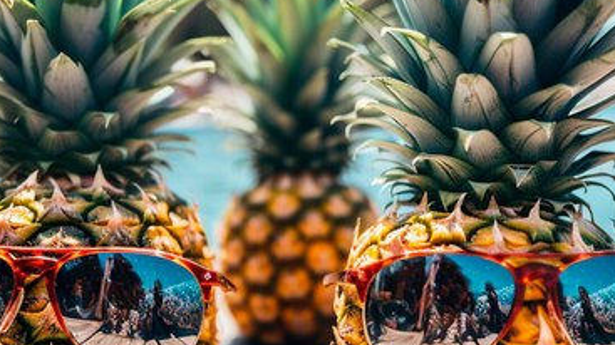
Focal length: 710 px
1. What's the camera depth reading for the mirrored lens near (x=438, y=312) in inches?
10.4 in.
2. Could you work out the distance between the mirrored lens near (x=438, y=312) and the spiky pineapple crown near (x=290, y=61) in inches?
11.7 in.
3. Of the two, the spiky pineapple crown near (x=290, y=61) and the sunglasses near (x=81, y=295), which one is farther back?
The spiky pineapple crown.
4. If you measured straight from the pineapple near (x=289, y=148) to the sunglasses near (x=81, y=295) with a ruler, what would you get in inches?
10.5 in.
